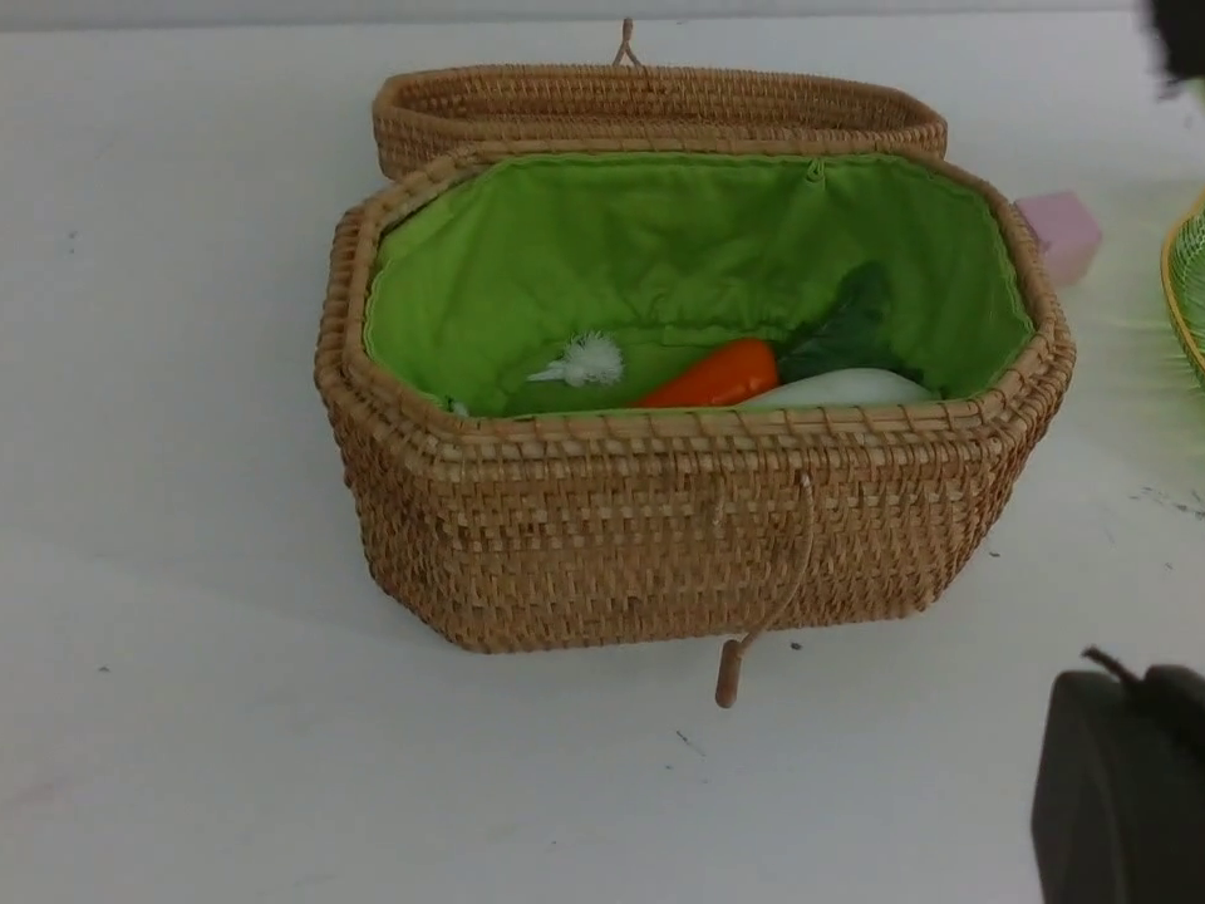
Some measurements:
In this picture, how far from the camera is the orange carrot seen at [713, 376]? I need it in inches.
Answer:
19.2 in
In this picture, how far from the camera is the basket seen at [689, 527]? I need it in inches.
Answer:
14.7 in
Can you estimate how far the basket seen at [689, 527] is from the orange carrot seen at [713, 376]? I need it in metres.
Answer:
0.129 m
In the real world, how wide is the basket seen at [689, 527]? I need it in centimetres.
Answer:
25.9 cm
